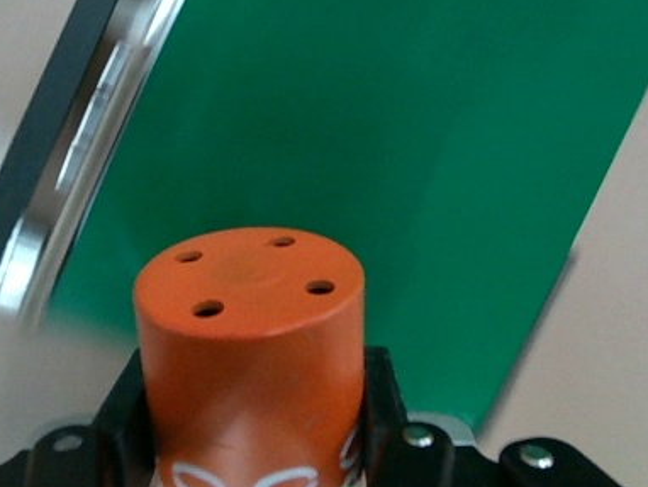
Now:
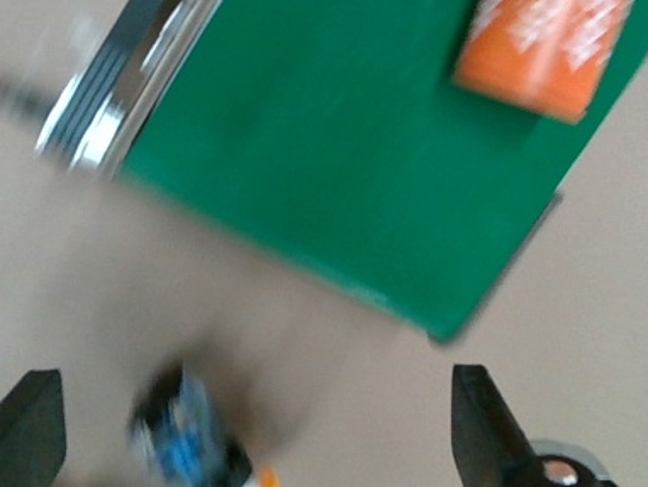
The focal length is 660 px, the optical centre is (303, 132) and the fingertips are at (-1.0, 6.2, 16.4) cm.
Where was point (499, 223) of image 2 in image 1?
[513, 297]
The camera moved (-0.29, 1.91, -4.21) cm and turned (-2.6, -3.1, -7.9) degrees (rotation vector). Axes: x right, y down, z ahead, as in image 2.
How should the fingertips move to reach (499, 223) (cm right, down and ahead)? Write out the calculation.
Same point in image 1: (513, 297)
Lens distortion: small
Without the rotation = (513, 297) rotated by (2.6, 3.1, 7.9) degrees = (527, 298)
Shift in y = 298 − 223 = 75 px
Pixels from centre = 298 − 132 = 166 px
Depth = (focal length × move down − pixels from centre × move ahead) ÷ shift = (660 × 1.91 − 166 × (-4.21)) ÷ 75 = (1260.6 − (-698.86)) ÷ 75 = 1959.46 ÷ 75 = 26.1 cm
Right of the camera = (x − centre x) × depth ÷ focal length = (499 − 303) × 26.1 ÷ 660 = 7.8 cm
Down from the camera = (y − centre y) × depth ÷ focal length = (223 − 132) × 26.1 ÷ 660 = 3.6 cm
From the fingertips = (right, down, depth) − fingertips = (7.8, 3.6, 26.1) − (-1.0, 6.2, 16.4) = (8.8, -2.6, 9.7) cm
Is that point where the fingertips would close? no
